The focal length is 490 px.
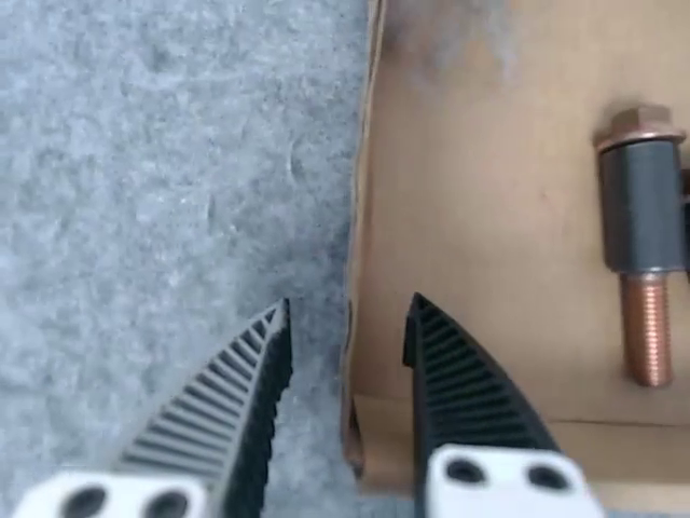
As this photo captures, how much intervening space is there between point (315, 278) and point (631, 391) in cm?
11.3

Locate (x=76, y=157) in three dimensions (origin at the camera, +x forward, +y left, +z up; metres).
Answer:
(0.168, 0.093, 0.036)

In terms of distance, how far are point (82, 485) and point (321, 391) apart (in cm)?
9.6

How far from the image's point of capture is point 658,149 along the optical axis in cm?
14.8

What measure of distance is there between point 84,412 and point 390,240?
118 millimetres

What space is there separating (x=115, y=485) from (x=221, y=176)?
0.115 metres

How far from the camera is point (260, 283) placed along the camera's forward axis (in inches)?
6.53

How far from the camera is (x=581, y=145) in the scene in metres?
0.168

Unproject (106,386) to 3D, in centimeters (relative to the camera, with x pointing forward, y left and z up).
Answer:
(16.4, 8.0, -4.2)

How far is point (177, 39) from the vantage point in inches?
6.73

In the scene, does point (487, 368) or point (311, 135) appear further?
point (311, 135)

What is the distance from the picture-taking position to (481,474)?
7.6 cm

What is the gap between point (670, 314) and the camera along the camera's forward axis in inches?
6.50

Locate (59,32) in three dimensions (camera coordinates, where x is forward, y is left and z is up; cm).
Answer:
(17.0, 10.0, 8.0)

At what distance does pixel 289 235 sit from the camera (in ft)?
0.548

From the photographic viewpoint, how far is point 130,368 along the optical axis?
164 mm

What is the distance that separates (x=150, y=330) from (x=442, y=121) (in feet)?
0.403

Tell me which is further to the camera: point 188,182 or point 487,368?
point 188,182

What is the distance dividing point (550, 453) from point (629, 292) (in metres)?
0.101

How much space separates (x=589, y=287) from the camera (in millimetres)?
166

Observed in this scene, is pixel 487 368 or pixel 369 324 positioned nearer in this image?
pixel 487 368
